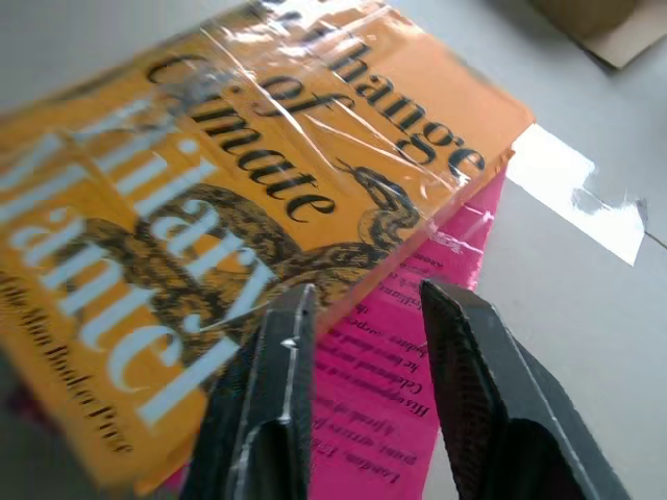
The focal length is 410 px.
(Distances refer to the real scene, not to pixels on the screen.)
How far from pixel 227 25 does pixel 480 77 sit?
0.139m

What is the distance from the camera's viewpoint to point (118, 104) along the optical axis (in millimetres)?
188

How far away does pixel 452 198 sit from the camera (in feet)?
0.606

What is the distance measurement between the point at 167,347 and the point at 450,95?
179 mm

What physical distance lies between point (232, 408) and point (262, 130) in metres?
0.150

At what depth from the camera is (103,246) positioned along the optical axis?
6.15 inches

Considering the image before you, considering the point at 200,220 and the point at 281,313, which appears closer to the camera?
the point at 281,313

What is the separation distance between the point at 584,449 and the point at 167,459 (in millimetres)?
115

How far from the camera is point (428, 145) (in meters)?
0.194

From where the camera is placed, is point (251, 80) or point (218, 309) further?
point (251, 80)

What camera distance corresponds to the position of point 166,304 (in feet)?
0.485

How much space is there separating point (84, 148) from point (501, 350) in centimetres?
18.2

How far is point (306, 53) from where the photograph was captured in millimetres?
214

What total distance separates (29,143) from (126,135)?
39 millimetres

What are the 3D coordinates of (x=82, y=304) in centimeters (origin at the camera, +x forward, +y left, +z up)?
(14.5, 8.7, -2.0)

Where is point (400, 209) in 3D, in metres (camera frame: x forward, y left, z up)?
(0.175, -0.031, 0.017)

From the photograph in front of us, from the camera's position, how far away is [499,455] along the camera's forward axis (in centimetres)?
6.1

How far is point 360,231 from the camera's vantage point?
168 mm

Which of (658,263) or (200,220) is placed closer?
(200,220)

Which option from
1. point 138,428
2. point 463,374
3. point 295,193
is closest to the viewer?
point 463,374

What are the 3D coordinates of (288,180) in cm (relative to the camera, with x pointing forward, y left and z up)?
(17.7, 1.7, 3.0)

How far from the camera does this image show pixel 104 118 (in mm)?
184

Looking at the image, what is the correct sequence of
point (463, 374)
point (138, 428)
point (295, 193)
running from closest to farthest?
point (463, 374) < point (138, 428) < point (295, 193)
